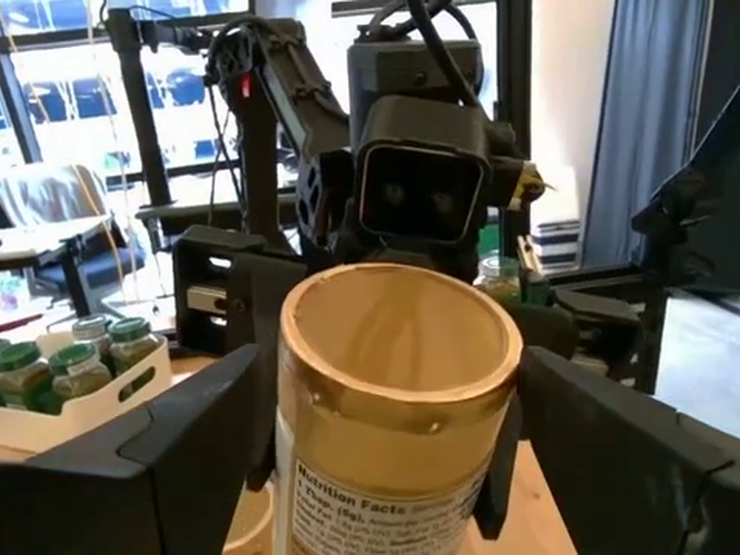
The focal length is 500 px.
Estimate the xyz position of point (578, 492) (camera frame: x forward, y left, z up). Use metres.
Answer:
(0.085, -0.035, -0.036)

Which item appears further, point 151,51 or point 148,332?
point 151,51

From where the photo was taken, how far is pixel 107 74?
111.12 inches

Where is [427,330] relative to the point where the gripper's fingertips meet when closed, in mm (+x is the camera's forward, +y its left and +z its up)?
(25, -10, 6)

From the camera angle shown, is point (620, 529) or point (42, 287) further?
point (42, 287)

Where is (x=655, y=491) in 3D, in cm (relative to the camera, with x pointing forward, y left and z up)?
(6.7, -3.8, -2.8)

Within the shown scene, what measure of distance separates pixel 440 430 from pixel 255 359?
0.038 m

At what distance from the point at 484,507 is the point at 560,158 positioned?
3.013m

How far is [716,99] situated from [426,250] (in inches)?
104.78

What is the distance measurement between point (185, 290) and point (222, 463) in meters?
0.134

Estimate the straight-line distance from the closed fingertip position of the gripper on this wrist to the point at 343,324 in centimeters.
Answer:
2.6

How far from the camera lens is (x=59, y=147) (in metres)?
2.871

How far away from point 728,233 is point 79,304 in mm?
2877

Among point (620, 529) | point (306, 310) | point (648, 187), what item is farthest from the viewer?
point (648, 187)

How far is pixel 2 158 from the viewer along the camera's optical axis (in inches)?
110.33

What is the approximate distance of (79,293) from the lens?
6.429ft

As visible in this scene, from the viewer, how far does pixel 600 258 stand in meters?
2.781

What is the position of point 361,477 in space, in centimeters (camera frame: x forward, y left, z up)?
(10.0, 0.2, -4.0)

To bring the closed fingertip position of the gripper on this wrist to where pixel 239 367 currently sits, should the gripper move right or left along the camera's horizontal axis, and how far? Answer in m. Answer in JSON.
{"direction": "left", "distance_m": 0.029}

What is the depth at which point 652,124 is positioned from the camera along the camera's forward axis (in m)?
2.468

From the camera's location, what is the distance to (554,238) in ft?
9.845

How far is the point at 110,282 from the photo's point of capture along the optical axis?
2.403m

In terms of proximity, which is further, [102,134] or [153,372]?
[102,134]

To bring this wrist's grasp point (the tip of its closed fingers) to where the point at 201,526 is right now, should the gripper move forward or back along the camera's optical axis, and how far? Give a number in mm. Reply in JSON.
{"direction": "back", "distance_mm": 41}

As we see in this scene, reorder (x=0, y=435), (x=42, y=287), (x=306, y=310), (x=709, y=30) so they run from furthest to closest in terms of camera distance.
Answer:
(x=42, y=287)
(x=709, y=30)
(x=0, y=435)
(x=306, y=310)

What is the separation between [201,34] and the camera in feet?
3.428

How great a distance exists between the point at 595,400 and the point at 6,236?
2.205m
